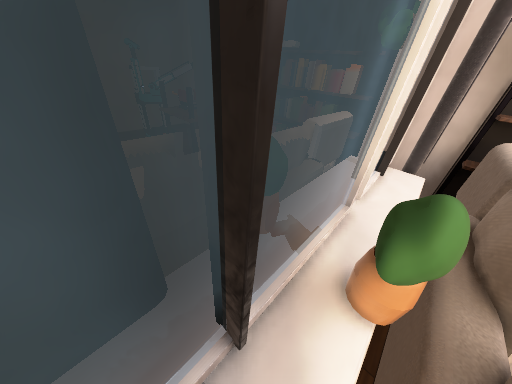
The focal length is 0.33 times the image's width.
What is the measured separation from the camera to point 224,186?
7.26 inches

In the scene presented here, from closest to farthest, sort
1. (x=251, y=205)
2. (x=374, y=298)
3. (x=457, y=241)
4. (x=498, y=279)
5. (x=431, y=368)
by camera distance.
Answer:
(x=251, y=205), (x=457, y=241), (x=374, y=298), (x=431, y=368), (x=498, y=279)

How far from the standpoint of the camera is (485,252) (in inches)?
27.14

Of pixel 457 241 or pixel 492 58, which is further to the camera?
pixel 492 58

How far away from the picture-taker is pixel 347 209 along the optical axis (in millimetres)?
736

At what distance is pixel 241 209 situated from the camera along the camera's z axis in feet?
0.59

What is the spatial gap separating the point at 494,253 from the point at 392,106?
629mm

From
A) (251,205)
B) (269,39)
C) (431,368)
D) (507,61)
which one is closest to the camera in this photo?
(269,39)

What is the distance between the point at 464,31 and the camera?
1.54m

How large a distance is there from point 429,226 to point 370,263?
0.15 metres

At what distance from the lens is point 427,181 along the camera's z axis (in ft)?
6.71

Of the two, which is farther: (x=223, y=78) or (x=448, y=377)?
(x=448, y=377)

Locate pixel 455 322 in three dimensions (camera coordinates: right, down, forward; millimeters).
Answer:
(580, 379, 549)

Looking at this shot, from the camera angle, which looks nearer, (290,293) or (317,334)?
(317,334)

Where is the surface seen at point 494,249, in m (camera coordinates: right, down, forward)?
(0.826, 0.199, 0.654)

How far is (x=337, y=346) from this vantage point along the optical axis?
393 millimetres

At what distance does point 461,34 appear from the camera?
1.55m

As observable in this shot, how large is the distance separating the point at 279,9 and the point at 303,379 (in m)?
0.51

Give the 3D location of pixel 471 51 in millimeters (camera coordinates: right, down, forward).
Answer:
(996, -649, 873)

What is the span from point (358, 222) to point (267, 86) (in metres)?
0.75

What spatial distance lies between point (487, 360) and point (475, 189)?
124.2cm

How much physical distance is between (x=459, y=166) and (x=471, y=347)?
1883mm

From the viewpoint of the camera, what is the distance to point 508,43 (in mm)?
1426
